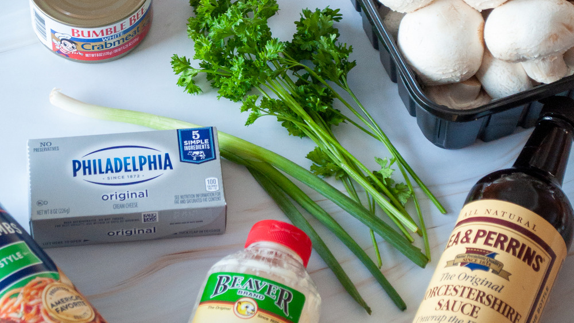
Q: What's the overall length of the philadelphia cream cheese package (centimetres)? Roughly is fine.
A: 12 cm
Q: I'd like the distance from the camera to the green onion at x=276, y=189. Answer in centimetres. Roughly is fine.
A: 55 cm
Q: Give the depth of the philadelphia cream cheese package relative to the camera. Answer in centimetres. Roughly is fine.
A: 51 cm
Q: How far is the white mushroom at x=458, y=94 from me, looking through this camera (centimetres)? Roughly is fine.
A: 55 cm
